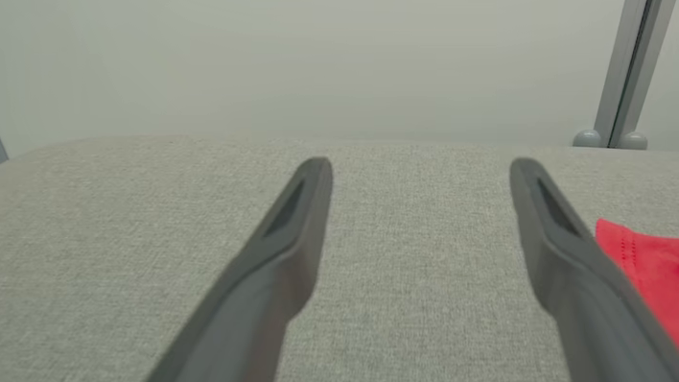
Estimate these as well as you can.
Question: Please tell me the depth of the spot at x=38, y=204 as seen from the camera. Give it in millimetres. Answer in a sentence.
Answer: I'd estimate 367 mm.

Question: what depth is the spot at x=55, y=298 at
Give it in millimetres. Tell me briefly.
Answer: Around 282 mm.

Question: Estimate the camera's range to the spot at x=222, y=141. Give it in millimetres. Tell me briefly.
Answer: Estimated at 446 mm.

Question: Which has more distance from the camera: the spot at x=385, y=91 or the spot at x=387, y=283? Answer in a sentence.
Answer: The spot at x=385, y=91, it's more distant.

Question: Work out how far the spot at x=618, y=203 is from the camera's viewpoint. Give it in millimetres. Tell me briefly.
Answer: Around 300 mm.

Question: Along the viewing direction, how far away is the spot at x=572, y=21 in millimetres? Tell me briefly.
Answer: Close to 565 mm.

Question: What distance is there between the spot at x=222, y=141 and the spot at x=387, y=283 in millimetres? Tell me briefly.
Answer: Roughly 245 mm.

